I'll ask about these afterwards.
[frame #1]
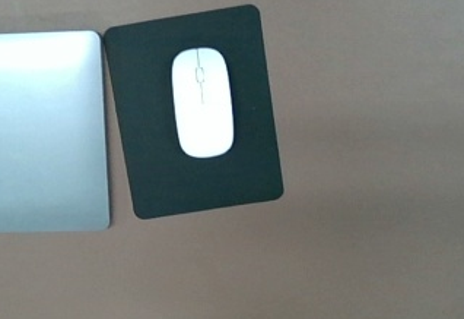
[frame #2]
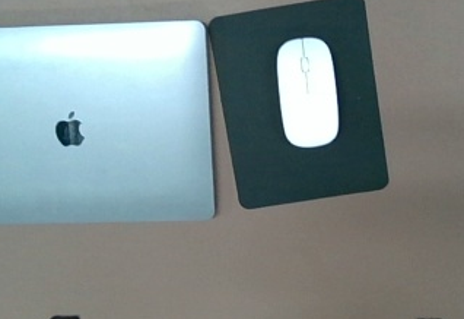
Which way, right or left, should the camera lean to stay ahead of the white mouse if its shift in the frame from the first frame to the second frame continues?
Right
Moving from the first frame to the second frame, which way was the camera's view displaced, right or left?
Left
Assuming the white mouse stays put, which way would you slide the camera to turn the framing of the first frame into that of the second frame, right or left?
Left
